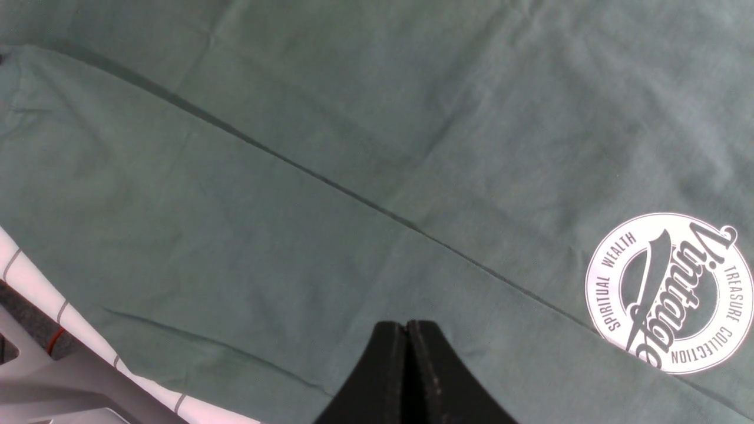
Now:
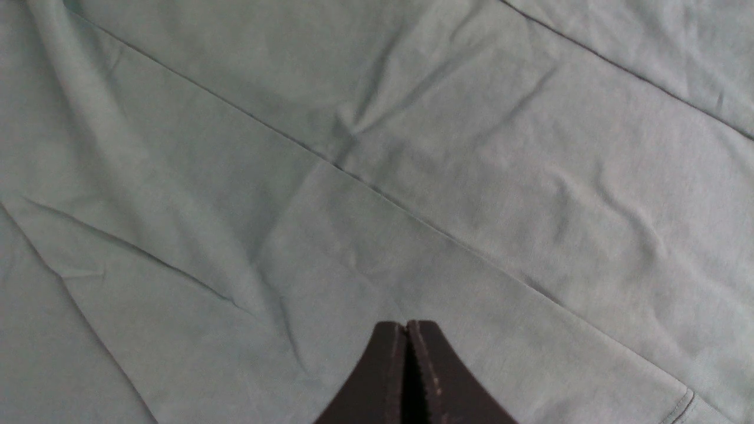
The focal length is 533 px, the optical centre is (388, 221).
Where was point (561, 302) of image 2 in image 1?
out of view
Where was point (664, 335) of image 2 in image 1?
out of view
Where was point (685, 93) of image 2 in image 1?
out of view
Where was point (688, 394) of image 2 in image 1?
out of view
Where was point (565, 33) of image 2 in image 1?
out of view
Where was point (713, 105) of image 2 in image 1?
out of view
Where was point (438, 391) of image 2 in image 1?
on the gripper
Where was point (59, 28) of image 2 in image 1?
out of view
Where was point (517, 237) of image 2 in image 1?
[723, 103]
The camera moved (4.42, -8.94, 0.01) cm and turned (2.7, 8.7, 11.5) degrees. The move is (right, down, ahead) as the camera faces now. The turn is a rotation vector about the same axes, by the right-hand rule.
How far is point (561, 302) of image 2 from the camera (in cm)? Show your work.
Match in image 1: out of view, so can't triangulate
Depth by eye ≈ 30.9 cm
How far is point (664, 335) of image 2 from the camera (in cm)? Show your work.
Match in image 1: out of view, so can't triangulate
Depth by eye ≈ 30.4 cm
